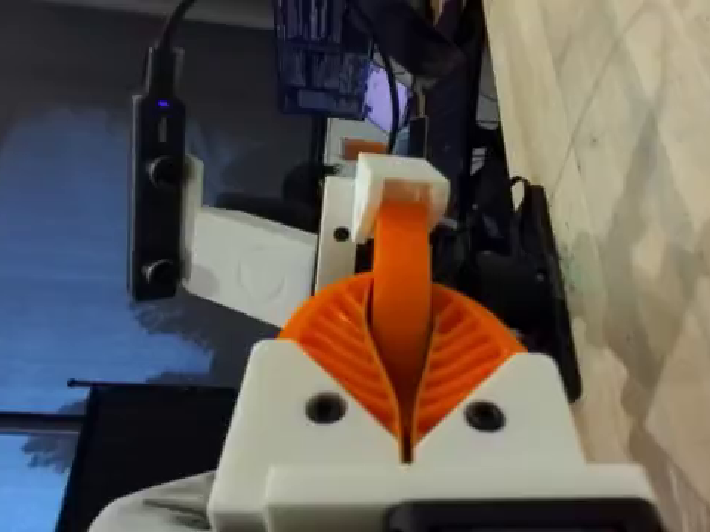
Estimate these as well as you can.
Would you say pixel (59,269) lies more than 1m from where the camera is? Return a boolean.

true

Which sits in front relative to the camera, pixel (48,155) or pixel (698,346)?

Going with pixel (698,346).

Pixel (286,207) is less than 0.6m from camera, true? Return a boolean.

true

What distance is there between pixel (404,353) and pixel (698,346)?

I'd say 0.184m.

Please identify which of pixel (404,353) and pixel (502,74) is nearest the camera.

Pretty sure it's pixel (404,353).

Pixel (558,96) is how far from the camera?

The camera is 0.451m from pixel (558,96).

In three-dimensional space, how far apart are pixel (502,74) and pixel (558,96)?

Estimated: 0.177m.

